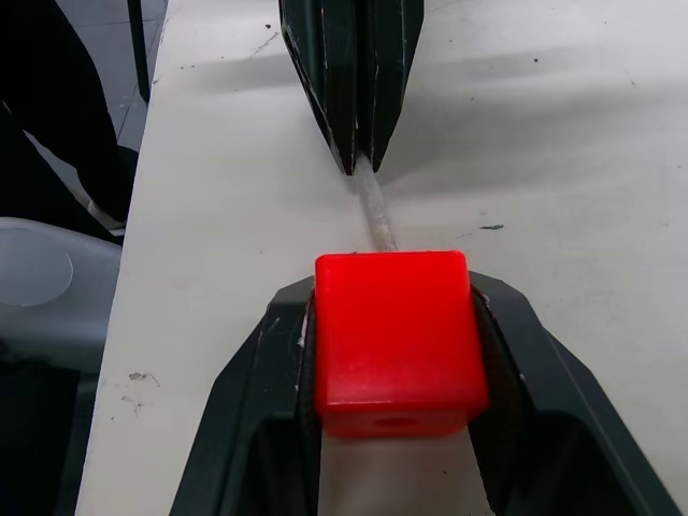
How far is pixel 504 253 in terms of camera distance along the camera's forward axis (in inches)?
4.22

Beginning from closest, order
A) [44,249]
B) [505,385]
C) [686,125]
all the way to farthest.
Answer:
[505,385] < [686,125] < [44,249]

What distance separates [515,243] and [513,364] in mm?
54

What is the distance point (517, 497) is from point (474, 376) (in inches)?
0.72

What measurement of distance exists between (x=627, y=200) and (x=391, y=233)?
66mm

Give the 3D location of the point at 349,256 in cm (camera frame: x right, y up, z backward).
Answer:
(0.2, 0.0, -8.1)

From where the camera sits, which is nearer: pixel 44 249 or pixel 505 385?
pixel 505 385

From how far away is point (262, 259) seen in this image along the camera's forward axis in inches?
4.35

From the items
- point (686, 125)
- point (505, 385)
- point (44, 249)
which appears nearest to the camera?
point (505, 385)

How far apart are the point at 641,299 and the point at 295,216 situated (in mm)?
89

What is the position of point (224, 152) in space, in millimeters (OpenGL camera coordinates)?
(-37, 32, -133)

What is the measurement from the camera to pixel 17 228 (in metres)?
0.26

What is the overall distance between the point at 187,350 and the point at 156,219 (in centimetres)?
4.3

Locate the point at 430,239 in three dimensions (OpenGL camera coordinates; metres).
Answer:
(0.023, 0.004, -0.109)

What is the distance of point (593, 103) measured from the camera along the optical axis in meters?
0.14

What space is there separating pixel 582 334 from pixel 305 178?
0.08 meters

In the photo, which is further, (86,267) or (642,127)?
(86,267)

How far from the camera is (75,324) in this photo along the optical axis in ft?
0.86

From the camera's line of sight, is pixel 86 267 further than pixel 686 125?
Yes

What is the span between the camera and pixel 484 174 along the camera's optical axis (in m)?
0.12

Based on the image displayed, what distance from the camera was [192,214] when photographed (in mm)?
120

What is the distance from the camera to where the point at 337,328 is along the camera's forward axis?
0.07 m

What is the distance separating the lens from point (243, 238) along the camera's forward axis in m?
0.12
